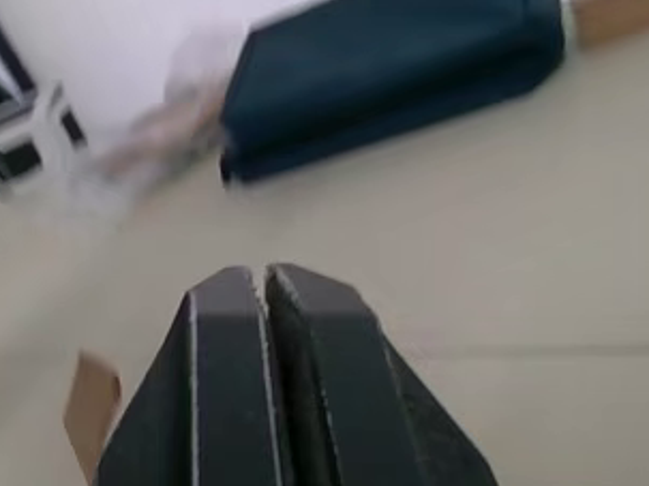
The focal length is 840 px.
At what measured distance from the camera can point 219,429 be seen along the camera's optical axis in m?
0.064

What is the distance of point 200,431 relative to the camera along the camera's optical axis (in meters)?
0.064

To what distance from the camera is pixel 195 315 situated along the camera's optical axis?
7.8cm

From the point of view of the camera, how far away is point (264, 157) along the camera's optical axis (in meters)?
0.615

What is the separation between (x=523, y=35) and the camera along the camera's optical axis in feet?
1.807

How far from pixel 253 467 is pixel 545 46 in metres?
0.536

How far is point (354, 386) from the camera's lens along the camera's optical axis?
0.070 meters

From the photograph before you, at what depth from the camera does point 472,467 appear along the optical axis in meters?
0.069

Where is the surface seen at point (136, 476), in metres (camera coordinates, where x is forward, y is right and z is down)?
(0.063, -0.015, 0.018)

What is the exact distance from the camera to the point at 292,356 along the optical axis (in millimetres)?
76

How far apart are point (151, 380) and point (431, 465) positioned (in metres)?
0.025

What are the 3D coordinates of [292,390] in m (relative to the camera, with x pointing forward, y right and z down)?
(0.073, -0.003, 0.013)

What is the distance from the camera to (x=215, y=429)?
0.211 ft

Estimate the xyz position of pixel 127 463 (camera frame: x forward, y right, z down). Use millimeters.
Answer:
(64, -16, 17)
